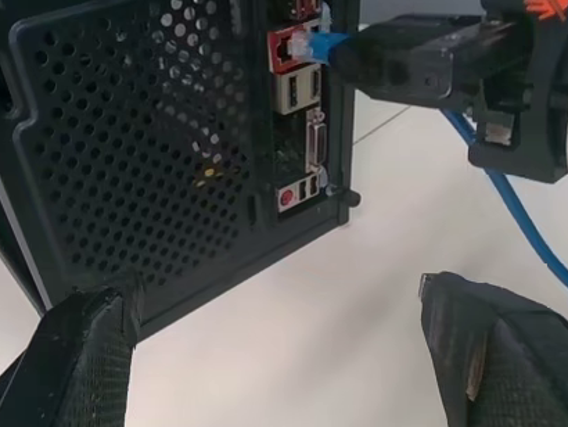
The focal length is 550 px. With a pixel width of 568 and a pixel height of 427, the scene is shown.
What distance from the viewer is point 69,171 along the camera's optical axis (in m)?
0.21

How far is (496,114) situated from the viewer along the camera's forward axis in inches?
6.69

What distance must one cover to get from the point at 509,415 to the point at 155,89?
0.609 feet

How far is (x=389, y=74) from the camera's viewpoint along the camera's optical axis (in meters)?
0.18

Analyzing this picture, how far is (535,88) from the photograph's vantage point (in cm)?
15.8

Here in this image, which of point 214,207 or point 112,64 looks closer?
point 112,64

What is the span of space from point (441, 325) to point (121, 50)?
160mm

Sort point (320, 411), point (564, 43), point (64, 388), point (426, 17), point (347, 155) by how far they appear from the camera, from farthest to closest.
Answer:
point (347, 155) > point (320, 411) > point (426, 17) > point (564, 43) > point (64, 388)

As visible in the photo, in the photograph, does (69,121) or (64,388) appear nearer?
(64,388)

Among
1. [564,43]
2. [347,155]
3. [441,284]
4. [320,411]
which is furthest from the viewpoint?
[347,155]

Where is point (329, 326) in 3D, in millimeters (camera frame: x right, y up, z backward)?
(23, -59, -283)

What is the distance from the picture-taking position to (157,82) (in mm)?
220

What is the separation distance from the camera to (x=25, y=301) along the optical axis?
0.30m

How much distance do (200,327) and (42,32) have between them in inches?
6.47

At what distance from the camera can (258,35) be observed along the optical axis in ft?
0.81

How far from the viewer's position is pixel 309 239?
337 mm

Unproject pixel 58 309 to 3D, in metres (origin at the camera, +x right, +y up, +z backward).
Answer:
(-0.034, -0.015, -0.080)

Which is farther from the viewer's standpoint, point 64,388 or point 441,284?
point 441,284

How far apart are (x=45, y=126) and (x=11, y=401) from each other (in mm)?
155

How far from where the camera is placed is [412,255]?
1.067ft

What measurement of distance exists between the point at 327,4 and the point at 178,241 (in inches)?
5.32

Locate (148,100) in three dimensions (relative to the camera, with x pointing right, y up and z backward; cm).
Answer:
(-5.5, 4.6, -22.1)

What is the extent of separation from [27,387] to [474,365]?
6.3 centimetres
